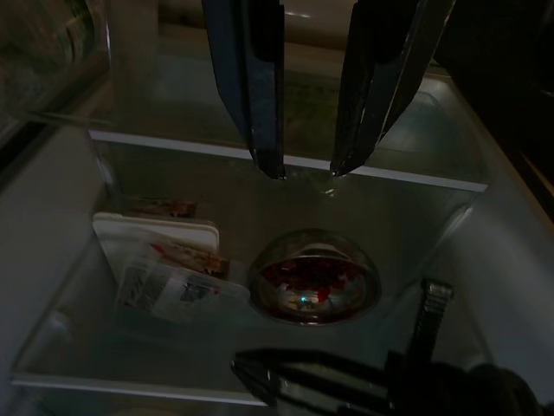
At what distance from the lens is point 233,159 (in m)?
0.43

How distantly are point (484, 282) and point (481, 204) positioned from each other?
0.10 m

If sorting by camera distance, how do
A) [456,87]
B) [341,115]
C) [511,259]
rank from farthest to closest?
[456,87], [511,259], [341,115]

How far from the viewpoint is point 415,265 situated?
1.728 feet

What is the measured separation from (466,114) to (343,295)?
308 mm

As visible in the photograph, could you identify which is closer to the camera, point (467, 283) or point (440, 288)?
point (440, 288)

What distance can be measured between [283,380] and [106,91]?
37.4 cm

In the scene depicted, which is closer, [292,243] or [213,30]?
[213,30]

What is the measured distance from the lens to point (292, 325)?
0.51 m

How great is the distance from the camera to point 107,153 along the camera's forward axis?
1.302 feet

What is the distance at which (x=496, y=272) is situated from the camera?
14.85 inches

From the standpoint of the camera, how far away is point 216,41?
0.07 m

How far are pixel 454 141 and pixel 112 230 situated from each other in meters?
0.46

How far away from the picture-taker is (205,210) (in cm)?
42.8

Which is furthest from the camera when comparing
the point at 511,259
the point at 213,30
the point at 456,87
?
the point at 456,87

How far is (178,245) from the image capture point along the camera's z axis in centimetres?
40.8

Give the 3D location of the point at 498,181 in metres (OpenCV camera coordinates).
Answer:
(0.258, -0.044, 0.395)

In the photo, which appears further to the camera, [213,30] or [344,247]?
[344,247]

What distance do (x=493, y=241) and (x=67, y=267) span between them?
0.47 meters

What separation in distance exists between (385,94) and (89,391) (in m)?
0.37

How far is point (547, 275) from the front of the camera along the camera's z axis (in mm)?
316

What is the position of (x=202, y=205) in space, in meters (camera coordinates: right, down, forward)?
(-0.093, -0.016, 0.429)

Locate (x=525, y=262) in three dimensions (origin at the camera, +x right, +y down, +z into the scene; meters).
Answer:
(0.251, 0.043, 0.342)
